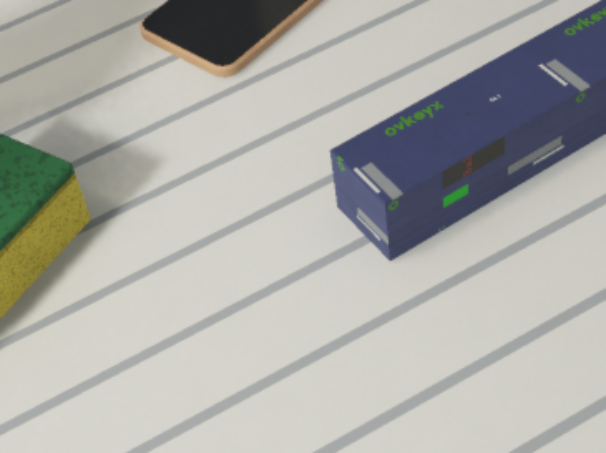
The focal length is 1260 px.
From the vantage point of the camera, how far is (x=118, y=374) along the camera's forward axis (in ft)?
1.845

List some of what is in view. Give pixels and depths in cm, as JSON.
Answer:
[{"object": "box", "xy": [522, 113], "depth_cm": 58.4}]

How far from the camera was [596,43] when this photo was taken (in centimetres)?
60.9

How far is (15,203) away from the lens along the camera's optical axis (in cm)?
58.2

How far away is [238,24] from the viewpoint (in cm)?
70.1

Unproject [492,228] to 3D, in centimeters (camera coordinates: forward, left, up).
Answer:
(59.5, -8.9, -0.1)

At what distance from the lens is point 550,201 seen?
1.974ft

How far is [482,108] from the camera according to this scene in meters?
0.589

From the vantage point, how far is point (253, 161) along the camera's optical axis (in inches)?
25.21

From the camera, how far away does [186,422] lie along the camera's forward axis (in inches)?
21.34
